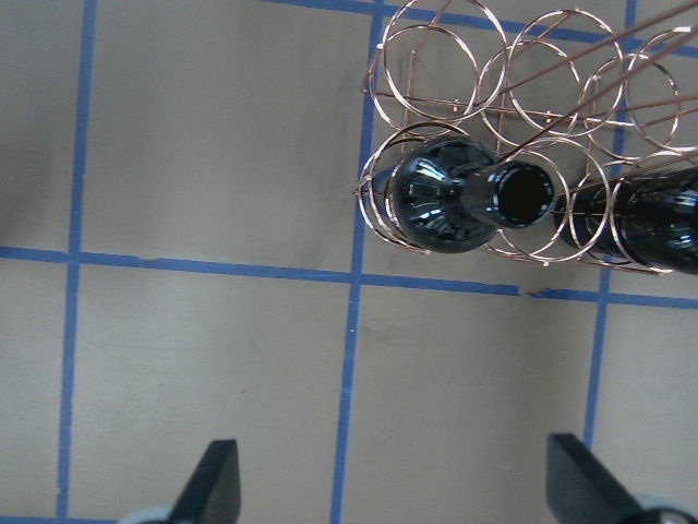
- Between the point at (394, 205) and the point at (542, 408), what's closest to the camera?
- the point at (394, 205)
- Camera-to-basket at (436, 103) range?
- approx. 45.3 centimeters
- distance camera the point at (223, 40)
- approx. 43.4 centimeters
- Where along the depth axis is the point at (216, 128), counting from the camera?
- approx. 43.8 centimeters
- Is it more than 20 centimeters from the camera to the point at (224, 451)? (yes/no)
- no
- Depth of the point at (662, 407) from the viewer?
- approx. 49.4 centimeters
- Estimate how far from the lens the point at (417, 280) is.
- approx. 46.3 centimeters
